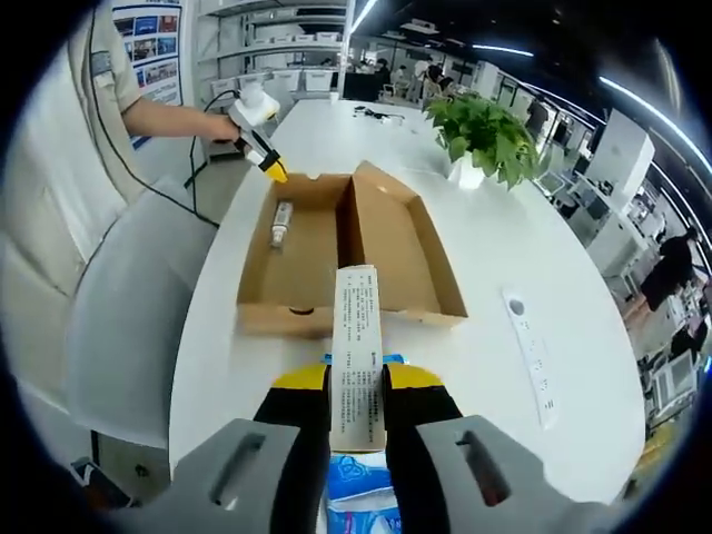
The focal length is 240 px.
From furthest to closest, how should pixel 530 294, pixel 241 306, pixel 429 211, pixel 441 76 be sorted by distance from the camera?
pixel 441 76 → pixel 429 211 → pixel 530 294 → pixel 241 306

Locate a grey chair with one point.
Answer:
(122, 323)

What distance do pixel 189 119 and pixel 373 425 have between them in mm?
461

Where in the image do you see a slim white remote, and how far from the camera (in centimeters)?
(525,356), 31.2 centimeters

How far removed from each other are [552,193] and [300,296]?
289.9 centimetres

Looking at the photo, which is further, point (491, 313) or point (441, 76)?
point (441, 76)

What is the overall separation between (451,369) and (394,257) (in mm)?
193

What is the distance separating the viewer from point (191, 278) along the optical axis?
1.170 ft

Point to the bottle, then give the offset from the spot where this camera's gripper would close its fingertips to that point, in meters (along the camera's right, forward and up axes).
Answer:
(280, 223), offset (-0.151, 0.283, 0.128)

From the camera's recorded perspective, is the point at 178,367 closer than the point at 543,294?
Yes

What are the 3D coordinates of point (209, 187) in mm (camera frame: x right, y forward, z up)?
(-1432, 1869, 731)

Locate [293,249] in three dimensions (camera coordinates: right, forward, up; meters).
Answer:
(-0.115, 0.411, 0.023)

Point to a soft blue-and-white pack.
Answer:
(358, 490)

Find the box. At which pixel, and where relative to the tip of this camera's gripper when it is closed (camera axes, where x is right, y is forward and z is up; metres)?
(385, 239), offset (0.034, 0.244, 0.092)

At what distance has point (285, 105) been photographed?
116.0 centimetres

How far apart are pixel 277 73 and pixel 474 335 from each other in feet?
8.323

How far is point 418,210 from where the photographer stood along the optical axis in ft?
1.545

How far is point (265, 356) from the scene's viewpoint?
28.4 centimetres

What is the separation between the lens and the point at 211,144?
2.115 meters

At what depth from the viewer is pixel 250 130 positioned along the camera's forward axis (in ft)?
1.089

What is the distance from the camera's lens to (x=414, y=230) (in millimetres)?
458

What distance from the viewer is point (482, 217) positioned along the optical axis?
0.566 m

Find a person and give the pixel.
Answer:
[67,144]
